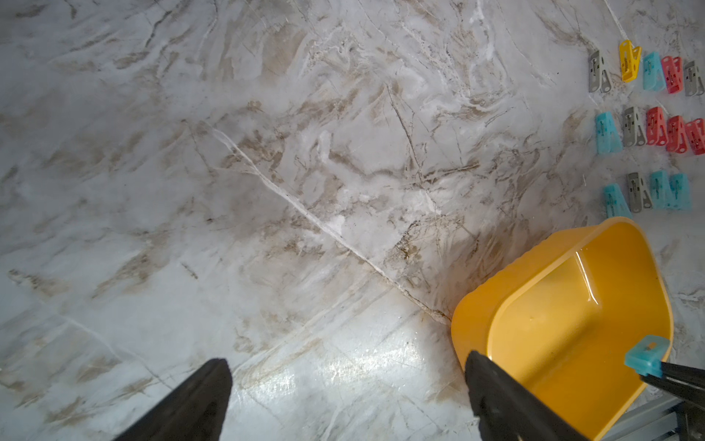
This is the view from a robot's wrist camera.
(1) From the camera, how far is the spot at pixel (x=105, y=419)? A rough figure will do.
Solution: ~186mm
(2) How much distance separates the camera from the table located at (x=267, y=191)? A rough figure will do.
Solution: ~227mm
(3) Camera-wise, the spot at pixel (x=603, y=158) or the spot at pixel (x=481, y=198), which is closer?
Solution: the spot at pixel (x=481, y=198)
(4) distance from camera to the spot at pixel (x=303, y=420)? A rough figure will do.
Solution: ~225mm
(5) Which one is closer to the lens, the spot at pixel (x=509, y=223) or the spot at pixel (x=239, y=356), in this image?
Solution: the spot at pixel (x=239, y=356)
(6) Work out how far the spot at pixel (x=280, y=339) is from the camera's viewpoint. A rough figure will do.
Solution: ~223mm
(7) What distance separates the spot at pixel (x=303, y=420) from the table located at (x=267, y=191)? A rough figure will do.
Solution: ~197mm
